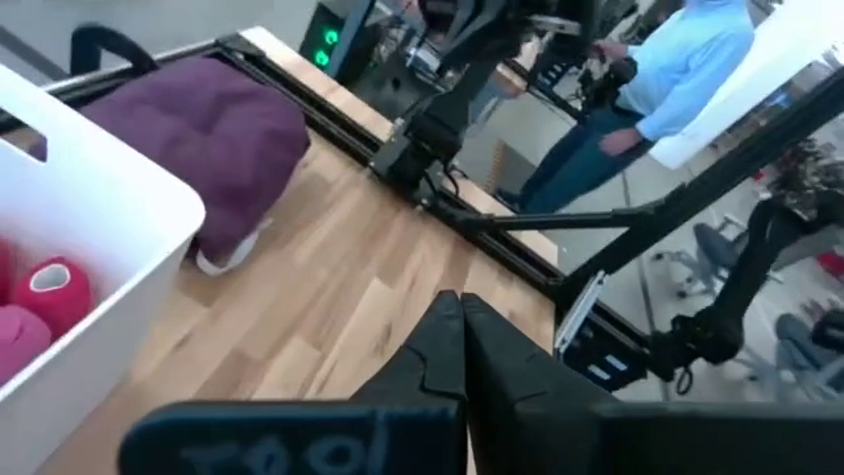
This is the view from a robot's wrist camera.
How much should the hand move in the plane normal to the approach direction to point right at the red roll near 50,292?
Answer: Left: 28.8 cm; down: 8.7 cm.
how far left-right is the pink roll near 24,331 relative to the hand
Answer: Left: 28.4 cm.
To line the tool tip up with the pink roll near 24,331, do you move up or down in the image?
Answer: Down.
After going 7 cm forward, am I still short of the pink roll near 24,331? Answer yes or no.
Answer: Yes.
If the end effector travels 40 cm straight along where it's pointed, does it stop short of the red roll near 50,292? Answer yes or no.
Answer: No.
